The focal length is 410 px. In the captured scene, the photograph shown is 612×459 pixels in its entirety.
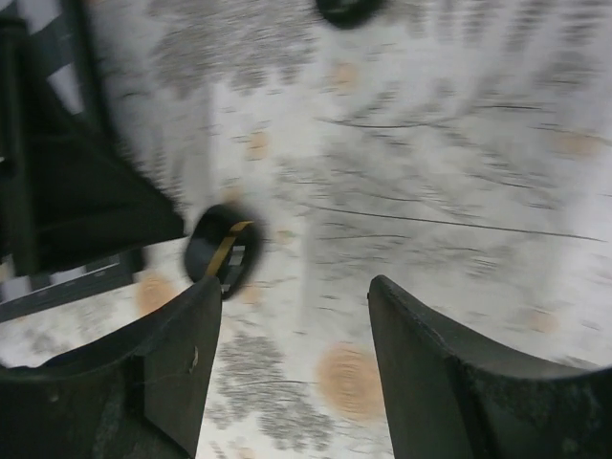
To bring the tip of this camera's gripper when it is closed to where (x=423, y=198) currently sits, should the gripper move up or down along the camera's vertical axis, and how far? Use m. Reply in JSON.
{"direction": "up", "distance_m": 0.035}

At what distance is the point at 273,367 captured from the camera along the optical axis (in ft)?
0.800

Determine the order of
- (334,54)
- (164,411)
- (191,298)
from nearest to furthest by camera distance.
(164,411) → (191,298) → (334,54)

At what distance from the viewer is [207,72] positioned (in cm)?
25.3

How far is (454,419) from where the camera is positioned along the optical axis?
6.8 cm

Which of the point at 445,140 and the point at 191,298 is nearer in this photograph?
the point at 191,298

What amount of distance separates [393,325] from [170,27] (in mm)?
244

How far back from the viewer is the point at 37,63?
0.147m

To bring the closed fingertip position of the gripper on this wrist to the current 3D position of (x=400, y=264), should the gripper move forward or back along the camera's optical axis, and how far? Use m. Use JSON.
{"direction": "forward", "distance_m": 0.058}

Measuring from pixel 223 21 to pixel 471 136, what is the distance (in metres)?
0.159

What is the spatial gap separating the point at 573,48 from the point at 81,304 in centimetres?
35.0

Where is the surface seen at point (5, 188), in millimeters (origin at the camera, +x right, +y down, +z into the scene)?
(-116, -16, 156)

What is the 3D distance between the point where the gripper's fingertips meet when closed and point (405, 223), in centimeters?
8.0

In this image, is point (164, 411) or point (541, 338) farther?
point (541, 338)

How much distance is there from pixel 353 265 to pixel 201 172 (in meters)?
0.114

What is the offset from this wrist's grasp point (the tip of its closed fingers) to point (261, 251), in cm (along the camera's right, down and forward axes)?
(-2.2, -0.7, 9.4)

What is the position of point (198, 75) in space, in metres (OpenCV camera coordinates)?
(-0.067, -0.096, 0.256)

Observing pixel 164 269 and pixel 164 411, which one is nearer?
pixel 164 411

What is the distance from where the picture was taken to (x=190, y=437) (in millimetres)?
106

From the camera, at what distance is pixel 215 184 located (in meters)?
0.255

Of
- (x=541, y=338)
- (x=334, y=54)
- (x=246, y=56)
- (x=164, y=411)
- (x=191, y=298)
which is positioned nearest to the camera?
(x=164, y=411)

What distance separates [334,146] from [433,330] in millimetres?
144

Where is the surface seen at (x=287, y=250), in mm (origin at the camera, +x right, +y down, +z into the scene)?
(-11, 12, 235)

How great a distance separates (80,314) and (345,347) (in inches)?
8.82

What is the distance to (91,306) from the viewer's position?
12.42 inches

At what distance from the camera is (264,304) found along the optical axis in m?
0.244

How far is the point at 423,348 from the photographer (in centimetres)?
8.4
